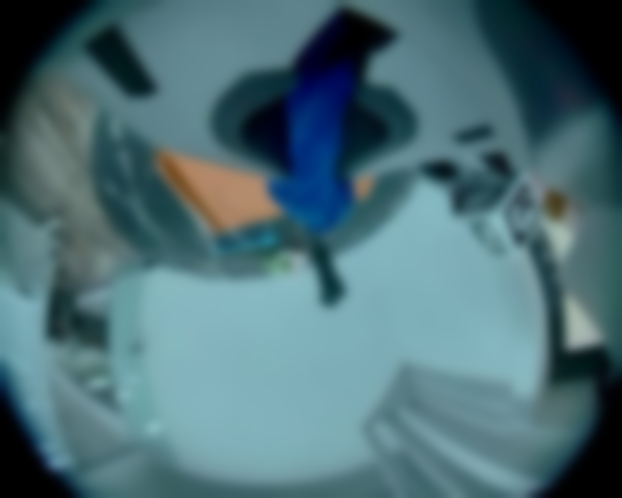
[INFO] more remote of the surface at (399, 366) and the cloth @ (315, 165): The surface at (399, 366).
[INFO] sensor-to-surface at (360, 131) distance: 6.4 centimetres.
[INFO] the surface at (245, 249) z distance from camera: 41.8 centimetres.
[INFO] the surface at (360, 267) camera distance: 129.9 centimetres.
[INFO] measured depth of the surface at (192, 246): 32.5 centimetres.
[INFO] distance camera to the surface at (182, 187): 12.4 centimetres.
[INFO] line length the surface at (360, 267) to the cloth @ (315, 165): 131.5 centimetres.
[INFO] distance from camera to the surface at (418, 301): 83.1 centimetres.
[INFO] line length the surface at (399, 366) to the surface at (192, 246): 163.9 centimetres.
